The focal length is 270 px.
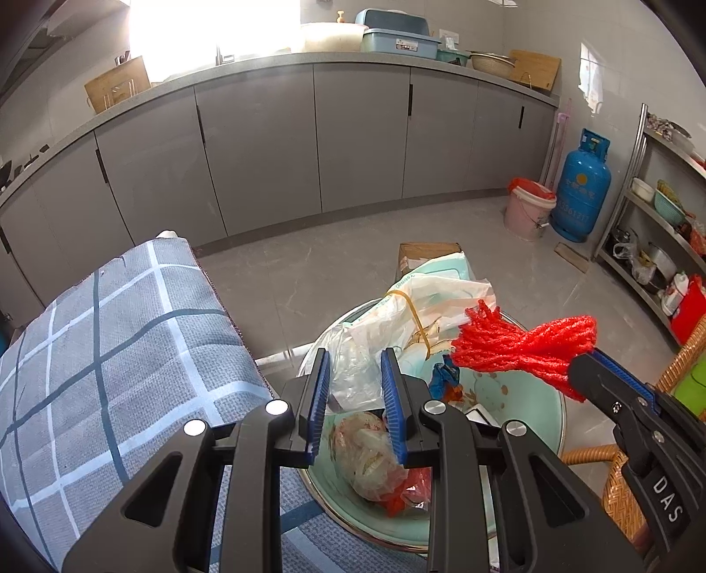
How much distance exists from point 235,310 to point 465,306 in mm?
874

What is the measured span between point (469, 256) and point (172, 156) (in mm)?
1249

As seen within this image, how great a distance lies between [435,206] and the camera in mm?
1385

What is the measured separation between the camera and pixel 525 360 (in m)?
0.131

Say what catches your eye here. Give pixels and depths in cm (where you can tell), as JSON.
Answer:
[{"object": "small blue crumpled scrap", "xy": [444, 375], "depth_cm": 26.7}, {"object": "yellow rubber band", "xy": [417, 320]}, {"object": "shiny red wrapper", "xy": [408, 489], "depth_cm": 21.0}, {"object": "crumpled clear plastic bag", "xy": [355, 375]}]

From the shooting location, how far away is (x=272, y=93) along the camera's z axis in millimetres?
739

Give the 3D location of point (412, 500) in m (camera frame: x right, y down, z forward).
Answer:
(0.059, 0.210, 0.207)

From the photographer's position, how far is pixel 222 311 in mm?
261

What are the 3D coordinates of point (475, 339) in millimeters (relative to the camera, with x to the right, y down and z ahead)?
(76, 32, 157)

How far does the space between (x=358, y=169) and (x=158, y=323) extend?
3.434 feet

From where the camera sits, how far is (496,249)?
113.1cm

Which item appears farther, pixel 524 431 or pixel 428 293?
pixel 428 293

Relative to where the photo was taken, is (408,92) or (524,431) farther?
(408,92)

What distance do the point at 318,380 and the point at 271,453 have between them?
0.038 m

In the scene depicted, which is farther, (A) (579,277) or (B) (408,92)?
(A) (579,277)

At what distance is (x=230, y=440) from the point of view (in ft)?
0.219

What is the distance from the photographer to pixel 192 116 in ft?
2.196

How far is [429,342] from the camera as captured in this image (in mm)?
142
